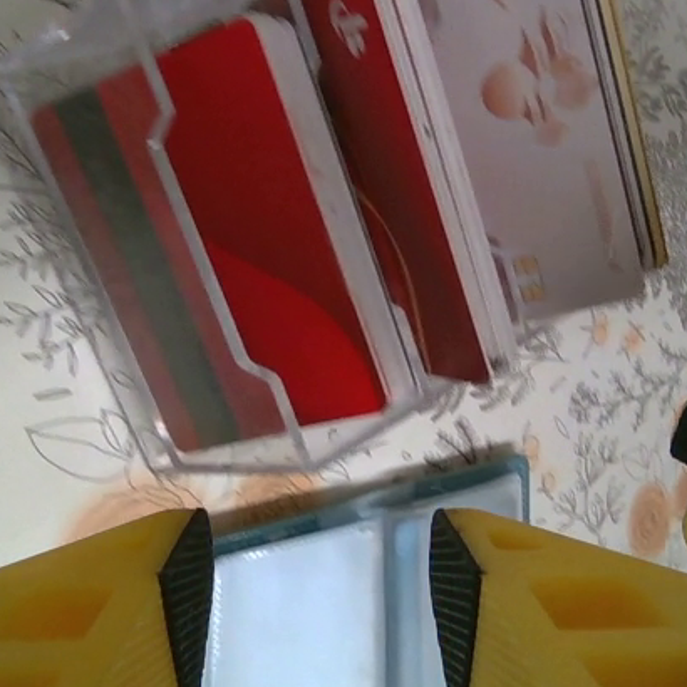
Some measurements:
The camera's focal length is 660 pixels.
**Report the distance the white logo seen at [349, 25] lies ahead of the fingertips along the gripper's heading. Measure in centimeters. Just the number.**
6.2

